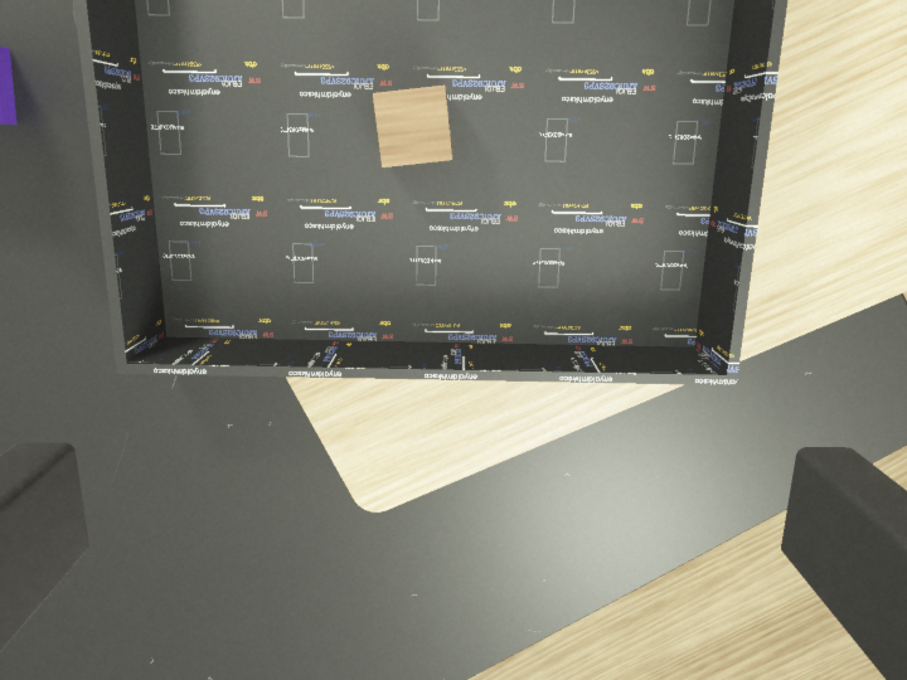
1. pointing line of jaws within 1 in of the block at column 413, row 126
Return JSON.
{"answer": false}
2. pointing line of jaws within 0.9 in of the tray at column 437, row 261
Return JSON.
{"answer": true}
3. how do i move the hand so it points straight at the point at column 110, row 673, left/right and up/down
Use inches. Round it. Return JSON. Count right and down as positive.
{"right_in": -8, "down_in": 10}
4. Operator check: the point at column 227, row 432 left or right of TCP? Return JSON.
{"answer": "left"}
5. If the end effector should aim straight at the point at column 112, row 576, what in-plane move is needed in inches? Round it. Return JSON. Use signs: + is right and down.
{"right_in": -8, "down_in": 8}
